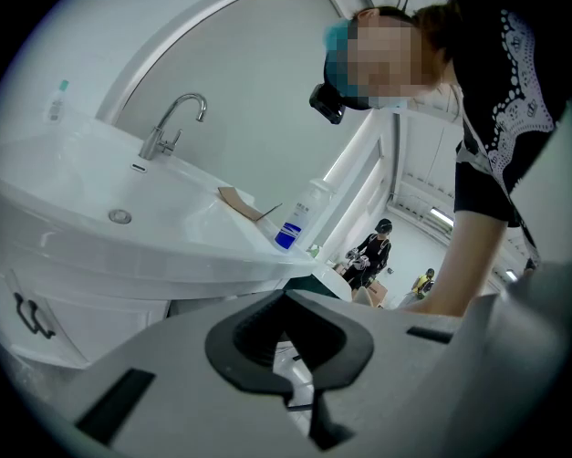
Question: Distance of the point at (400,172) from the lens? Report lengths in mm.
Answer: 2208 millimetres.

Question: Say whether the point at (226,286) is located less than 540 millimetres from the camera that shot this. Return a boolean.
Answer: True

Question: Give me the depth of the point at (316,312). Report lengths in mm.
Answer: 72 millimetres.

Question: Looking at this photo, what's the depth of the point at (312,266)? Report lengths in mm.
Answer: 410 millimetres.

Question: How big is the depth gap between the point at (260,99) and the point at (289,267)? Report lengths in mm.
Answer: 281 millimetres.

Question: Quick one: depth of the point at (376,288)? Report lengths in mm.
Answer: 2249 millimetres.

